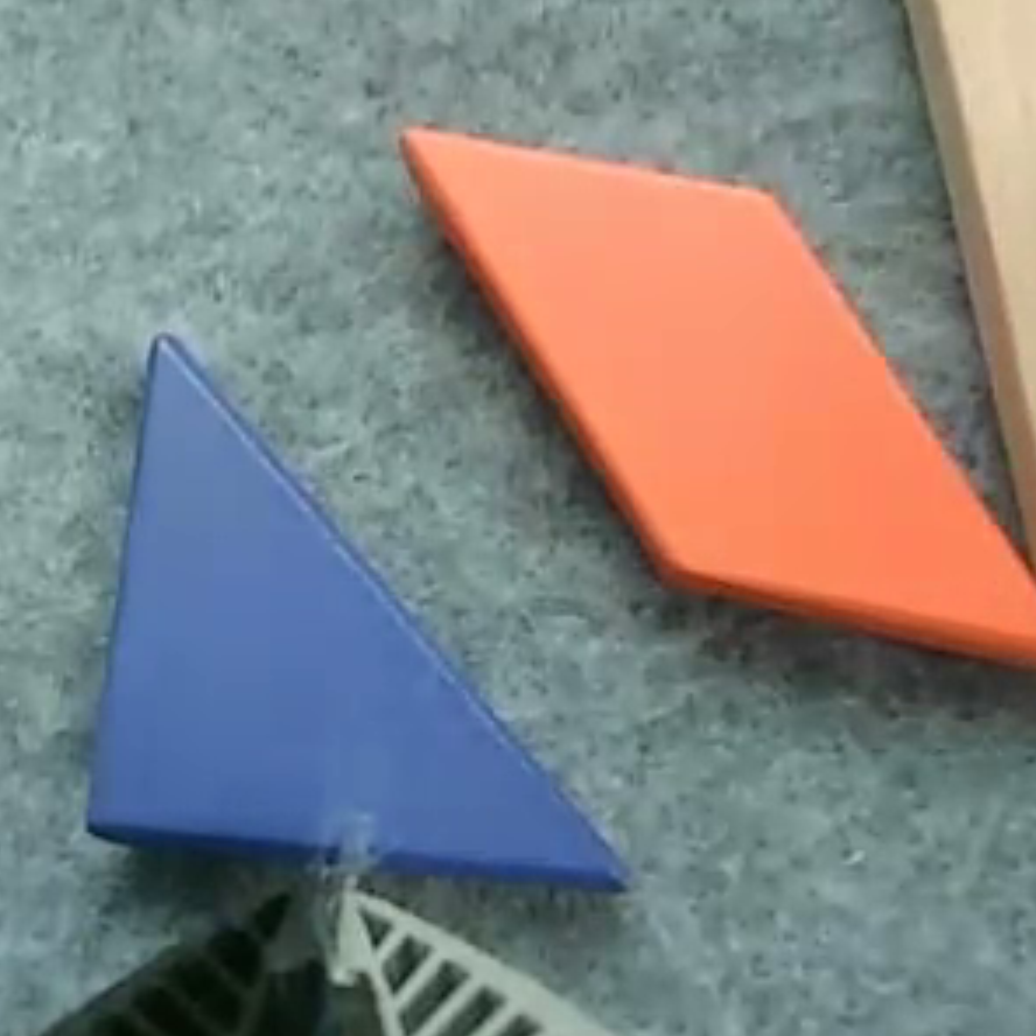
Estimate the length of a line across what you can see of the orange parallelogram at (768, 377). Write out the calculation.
Physical span ≈ 2.5 cm
Opposite edges: (609, 485), (856, 319)
Span in pixels = √((856 - 609)² + (485 - 319)²) = 298 px
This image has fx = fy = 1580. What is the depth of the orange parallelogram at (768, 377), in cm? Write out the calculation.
Distance from the camera = focal length × physical span / span in pixels = 1580 × 2.5 / 298 = 13.3 cm
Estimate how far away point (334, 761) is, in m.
0.132
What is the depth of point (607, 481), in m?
0.136
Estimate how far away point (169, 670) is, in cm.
13.5
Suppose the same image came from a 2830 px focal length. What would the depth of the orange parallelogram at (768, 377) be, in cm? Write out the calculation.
Distance from the camera = focal length × physical span / span in pixels = 2830 × 2.5 / 298 = 23.7 cm
